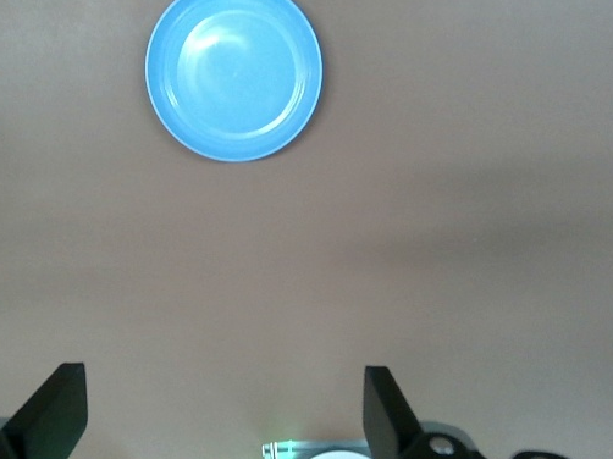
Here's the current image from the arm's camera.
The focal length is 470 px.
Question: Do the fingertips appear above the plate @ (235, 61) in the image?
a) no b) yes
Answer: a

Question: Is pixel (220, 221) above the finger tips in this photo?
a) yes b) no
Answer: a

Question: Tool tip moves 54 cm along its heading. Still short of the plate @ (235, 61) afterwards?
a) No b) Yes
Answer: a

